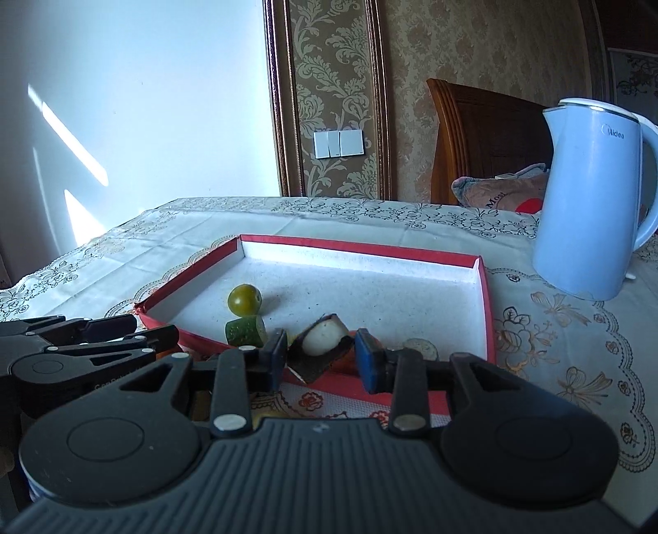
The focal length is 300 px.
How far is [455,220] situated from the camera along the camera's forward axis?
1.684 feet

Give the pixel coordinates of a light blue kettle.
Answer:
[591,201]

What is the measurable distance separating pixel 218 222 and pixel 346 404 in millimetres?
488

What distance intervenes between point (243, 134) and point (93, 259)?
628 mm

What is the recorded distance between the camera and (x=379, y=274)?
0.358 meters

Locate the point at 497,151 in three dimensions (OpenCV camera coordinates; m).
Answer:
(0.799, -0.486, 1.146)

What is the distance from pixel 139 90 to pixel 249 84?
14.86 inches

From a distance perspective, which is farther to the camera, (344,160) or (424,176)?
(424,176)

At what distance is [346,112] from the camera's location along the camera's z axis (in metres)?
0.960

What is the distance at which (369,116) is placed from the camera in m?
0.990

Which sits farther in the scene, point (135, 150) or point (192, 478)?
point (135, 150)

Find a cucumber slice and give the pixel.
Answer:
(421,347)

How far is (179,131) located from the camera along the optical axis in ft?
2.853

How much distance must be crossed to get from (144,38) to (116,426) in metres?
1.150

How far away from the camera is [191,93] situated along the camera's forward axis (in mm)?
828

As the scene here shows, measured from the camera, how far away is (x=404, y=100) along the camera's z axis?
105.7 cm

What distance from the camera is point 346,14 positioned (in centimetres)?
81.2

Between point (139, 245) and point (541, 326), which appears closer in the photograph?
point (541, 326)

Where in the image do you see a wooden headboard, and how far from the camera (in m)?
[493,144], 1.131 m

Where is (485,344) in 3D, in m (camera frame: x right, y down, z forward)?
(0.133, 0.068, 0.212)
